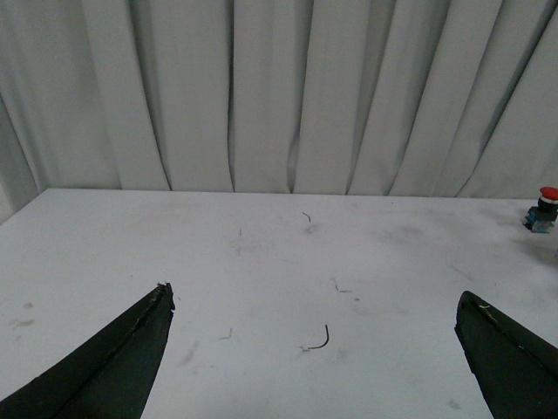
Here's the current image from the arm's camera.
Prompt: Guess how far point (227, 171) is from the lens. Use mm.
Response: 659 millimeters

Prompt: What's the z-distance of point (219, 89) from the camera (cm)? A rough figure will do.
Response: 56 centimeters

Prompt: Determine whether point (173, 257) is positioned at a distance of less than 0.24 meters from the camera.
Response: no

